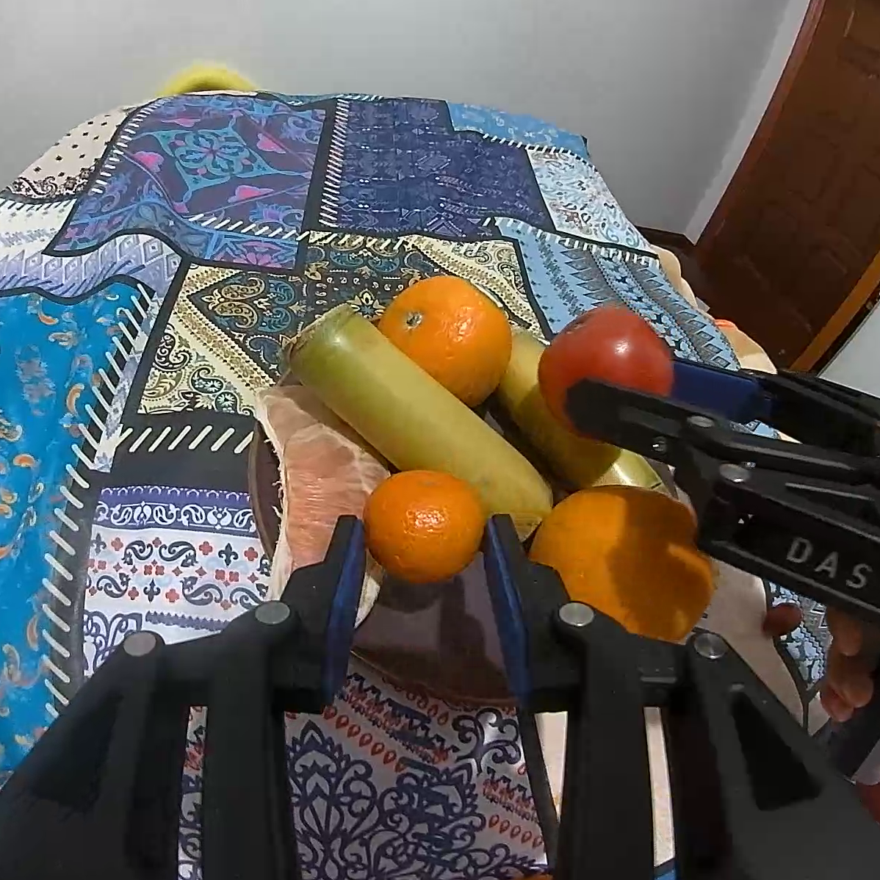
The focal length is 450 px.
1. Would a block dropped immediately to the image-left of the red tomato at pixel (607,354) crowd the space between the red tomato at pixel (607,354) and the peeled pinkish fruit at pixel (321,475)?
Yes
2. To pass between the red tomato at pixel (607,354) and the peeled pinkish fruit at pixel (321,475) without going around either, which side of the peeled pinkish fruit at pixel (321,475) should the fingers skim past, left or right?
Right
